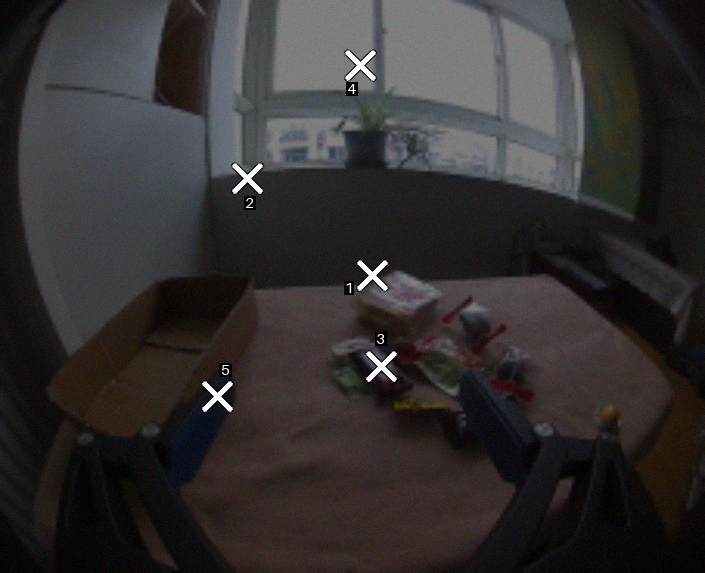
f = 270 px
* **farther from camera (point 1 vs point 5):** point 1
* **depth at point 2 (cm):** 73.3
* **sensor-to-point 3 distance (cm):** 25.7
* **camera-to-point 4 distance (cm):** 116.8
